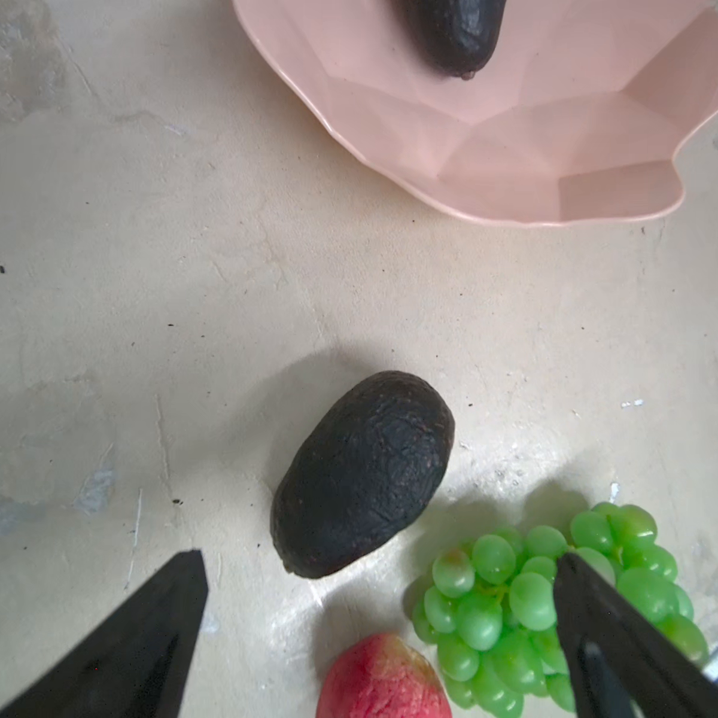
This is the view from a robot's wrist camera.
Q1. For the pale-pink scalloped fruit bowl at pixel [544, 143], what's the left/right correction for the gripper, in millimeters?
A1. Right by 95 mm

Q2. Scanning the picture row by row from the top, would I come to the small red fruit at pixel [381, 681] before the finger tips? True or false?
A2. False

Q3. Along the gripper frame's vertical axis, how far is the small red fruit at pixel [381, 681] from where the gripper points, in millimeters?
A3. Down by 91 mm

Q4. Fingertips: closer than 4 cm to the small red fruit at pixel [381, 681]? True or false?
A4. False

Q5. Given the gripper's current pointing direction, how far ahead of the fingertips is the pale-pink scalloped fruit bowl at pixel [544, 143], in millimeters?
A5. 182 mm

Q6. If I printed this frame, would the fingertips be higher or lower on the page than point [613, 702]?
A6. Higher

